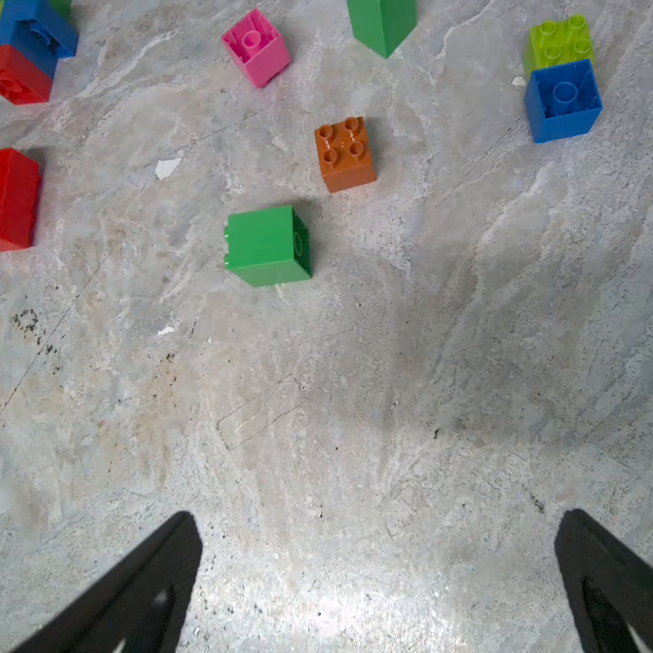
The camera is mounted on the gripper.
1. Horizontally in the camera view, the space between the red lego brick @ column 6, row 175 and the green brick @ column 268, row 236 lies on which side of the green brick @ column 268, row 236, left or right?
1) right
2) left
2
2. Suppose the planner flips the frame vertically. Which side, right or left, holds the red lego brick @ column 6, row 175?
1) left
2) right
1
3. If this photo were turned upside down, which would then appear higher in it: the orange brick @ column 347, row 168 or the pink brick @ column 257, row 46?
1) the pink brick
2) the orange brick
2
